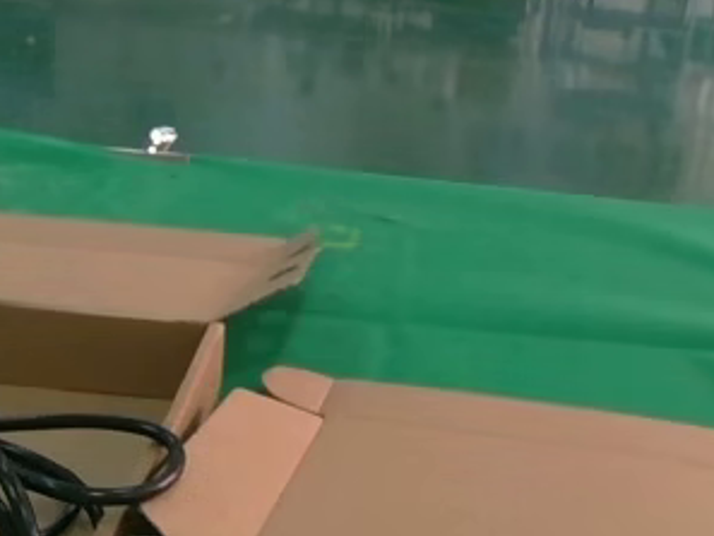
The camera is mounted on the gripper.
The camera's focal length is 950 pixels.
Given pixel <530, 109> and pixel <301, 417>, return the one closer to the camera. Answer: Pixel <301, 417>, it seems.
What's the camera's distance to the lid at <513, 529>? No need to be exact. Answer: I'd estimate 412mm.
Find the distance between pixel <203, 22> and pixel <412, 215>. No need to be exact. Answer: I'd say 3559mm.
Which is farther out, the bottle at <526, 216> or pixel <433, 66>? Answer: There isn't a bottle in this view.
